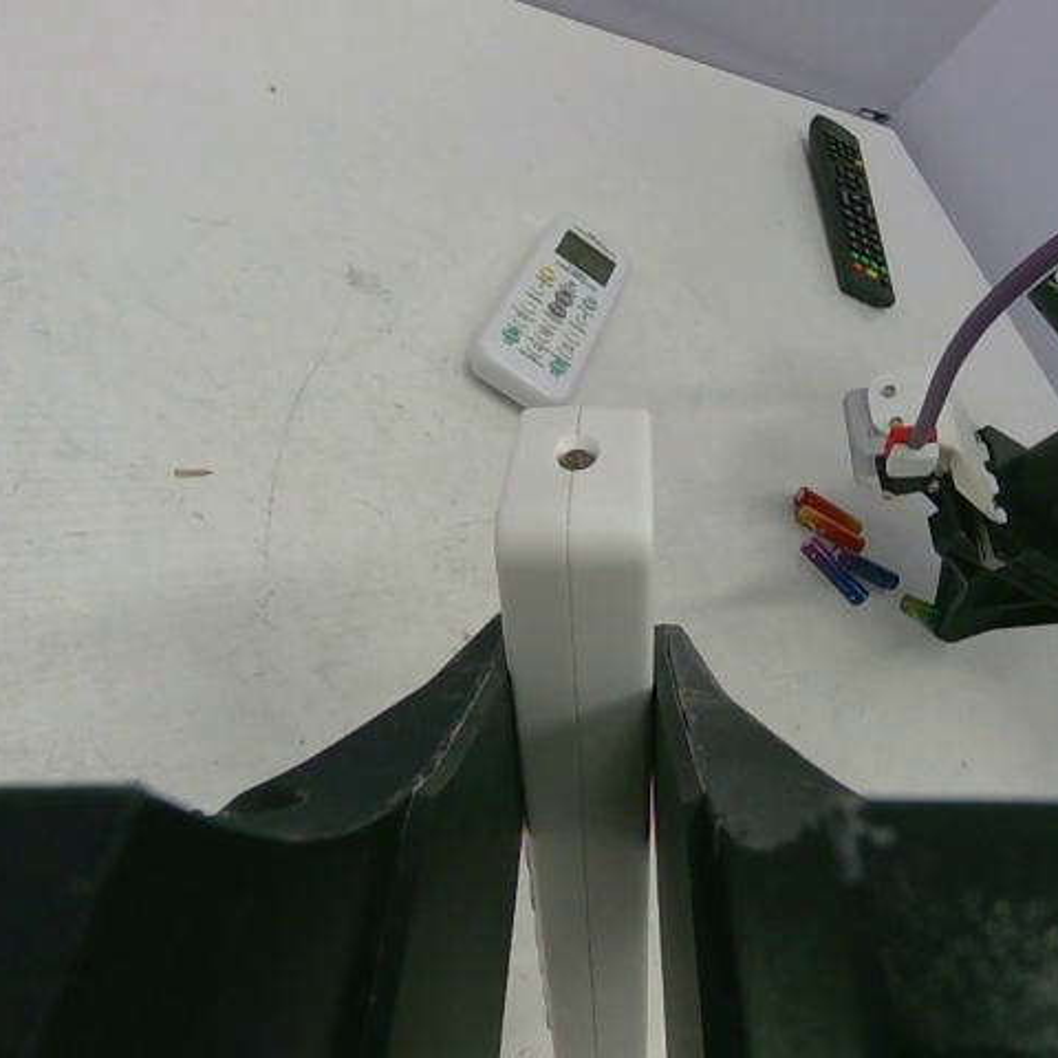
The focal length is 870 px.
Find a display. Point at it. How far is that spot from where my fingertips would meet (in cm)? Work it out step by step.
Where the fingertips would meet: pixel (590, 638), depth ≈ 14.9 cm
Display: pixel (576, 252), depth ≈ 44.4 cm
Ahead = object depth - fingertip depth = 44.4 - 14.9 = 29.5 cm
Right of the fingertips ≈ -1.7 cm
Down from the fingertips ≈ -16.4 cm
Total distance = sqrt(ahead^2 + right^2 + down^2) = sqrt(29.5^2 + (-1.7)^2 + (-16.4)^2) = 33.8 cm
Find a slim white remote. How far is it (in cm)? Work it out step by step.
Pixel: (538, 340)
Edge pixels: (513, 290), (595, 342)
Size in pixels = sqrt((595 - 513)^2 + (342 - 290)^2) = 97 px
Actual size ≈ 4.5 cm
Depth = focal length * actual size / size in pixels = 870 * 4.5 / 97 = 40.4 cm
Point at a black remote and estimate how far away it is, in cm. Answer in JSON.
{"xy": [836, 164], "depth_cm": 68.1}
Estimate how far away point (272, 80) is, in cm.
41.6
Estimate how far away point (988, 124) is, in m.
0.82
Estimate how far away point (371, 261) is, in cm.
39.5
